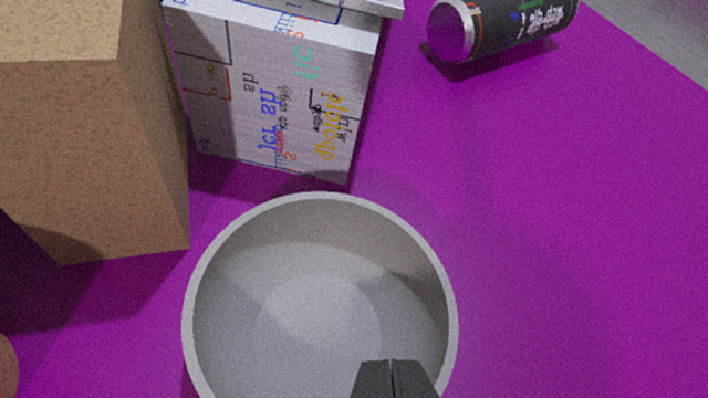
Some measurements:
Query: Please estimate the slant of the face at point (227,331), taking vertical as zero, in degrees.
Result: 43
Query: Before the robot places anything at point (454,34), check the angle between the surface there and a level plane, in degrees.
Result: 90
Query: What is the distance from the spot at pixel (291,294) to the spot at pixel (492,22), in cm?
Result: 25.5
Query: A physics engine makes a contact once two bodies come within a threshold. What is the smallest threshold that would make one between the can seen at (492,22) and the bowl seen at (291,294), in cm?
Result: 18.2
